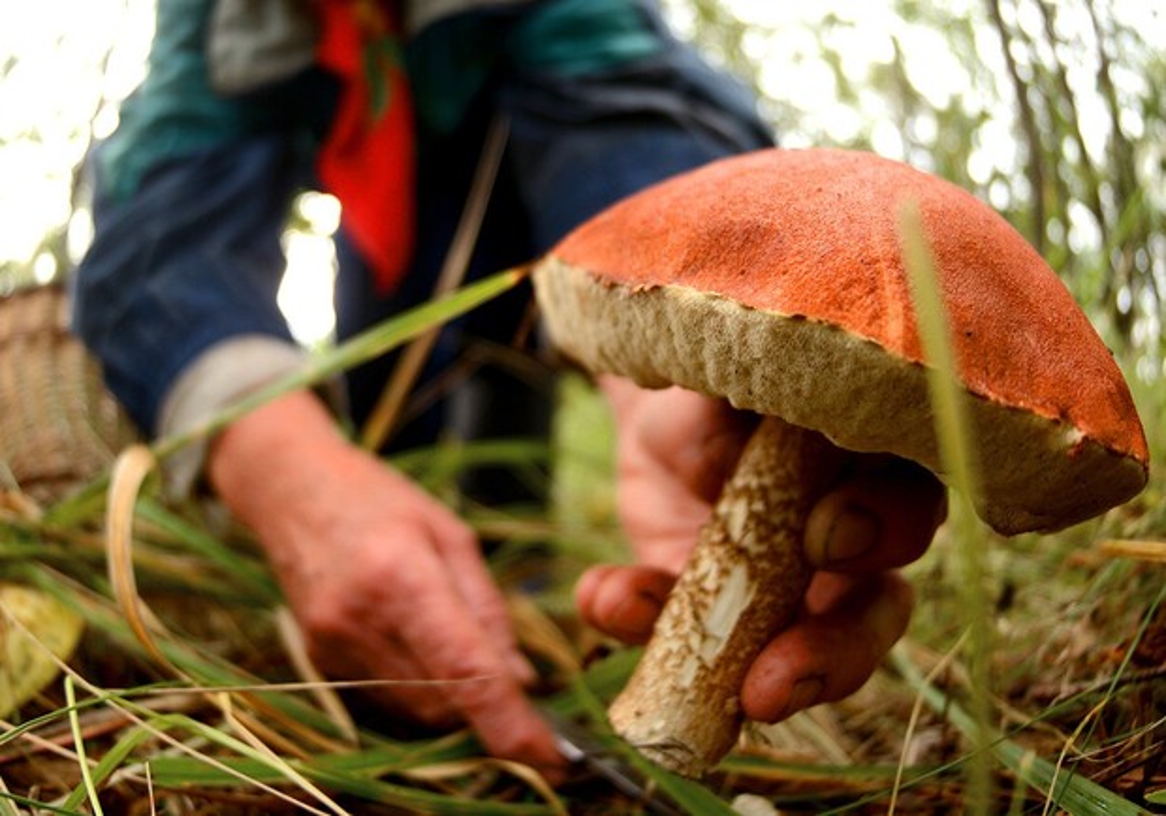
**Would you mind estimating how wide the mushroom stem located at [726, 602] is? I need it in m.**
Best guess: 0.027 metres.

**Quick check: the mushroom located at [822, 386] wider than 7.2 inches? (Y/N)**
N

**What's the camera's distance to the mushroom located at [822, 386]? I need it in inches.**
I'd say 8.8 inches.

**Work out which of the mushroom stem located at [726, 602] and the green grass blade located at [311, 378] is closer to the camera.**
Going with the mushroom stem.

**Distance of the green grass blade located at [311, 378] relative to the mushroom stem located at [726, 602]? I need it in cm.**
Somewhere around 14.3 centimetres.

